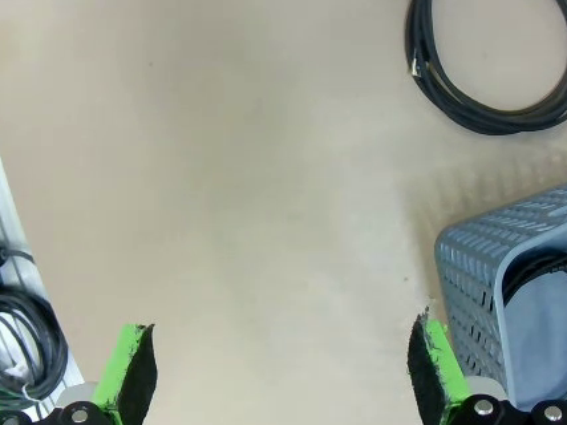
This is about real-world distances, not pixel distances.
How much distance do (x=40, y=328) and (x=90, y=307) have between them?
187 millimetres

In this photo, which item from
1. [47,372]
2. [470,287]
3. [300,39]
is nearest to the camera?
[470,287]

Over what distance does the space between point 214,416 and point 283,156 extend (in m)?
0.220

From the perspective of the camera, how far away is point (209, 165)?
34.7 cm

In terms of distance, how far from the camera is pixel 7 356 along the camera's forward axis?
50.5 cm

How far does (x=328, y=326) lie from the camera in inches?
14.42

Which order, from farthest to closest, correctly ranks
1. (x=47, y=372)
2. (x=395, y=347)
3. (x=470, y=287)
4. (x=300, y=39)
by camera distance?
(x=47, y=372) → (x=395, y=347) → (x=300, y=39) → (x=470, y=287)

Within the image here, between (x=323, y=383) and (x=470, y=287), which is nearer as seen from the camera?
(x=470, y=287)

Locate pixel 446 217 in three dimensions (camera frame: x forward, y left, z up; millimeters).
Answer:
(359, -127, -4)

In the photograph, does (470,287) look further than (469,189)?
No

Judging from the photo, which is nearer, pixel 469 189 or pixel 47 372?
pixel 469 189

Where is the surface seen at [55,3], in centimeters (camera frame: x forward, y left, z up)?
(32.6, 18.2, 16.5)

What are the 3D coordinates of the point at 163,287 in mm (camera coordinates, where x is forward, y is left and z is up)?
(357, 92, -58)

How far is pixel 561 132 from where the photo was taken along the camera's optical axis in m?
0.354

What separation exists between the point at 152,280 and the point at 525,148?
316mm

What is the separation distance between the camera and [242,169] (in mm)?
349

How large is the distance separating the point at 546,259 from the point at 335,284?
17.8 centimetres

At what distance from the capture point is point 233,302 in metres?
0.361

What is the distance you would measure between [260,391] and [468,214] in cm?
21.8

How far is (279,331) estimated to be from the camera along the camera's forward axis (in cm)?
36.5

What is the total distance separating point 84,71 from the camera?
334mm

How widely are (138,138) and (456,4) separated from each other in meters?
0.268

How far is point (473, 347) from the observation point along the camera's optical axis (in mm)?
305
